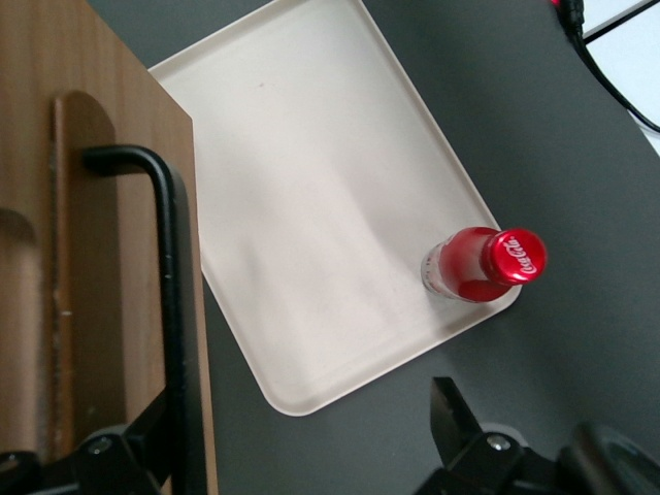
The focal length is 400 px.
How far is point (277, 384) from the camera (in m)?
0.386
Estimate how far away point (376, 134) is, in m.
0.401
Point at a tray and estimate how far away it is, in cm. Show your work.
Location: (331, 177)
Opposite edges: (229, 27), (407, 360)
Apparent span = √((407 − 229)² + (360 − 27)²) = 378 px
True span ≈ 38.9 cm
Depth = focal length × true span / apparent span = 400 × 38.9 / 378 = 41.2 cm
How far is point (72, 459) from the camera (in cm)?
9.2
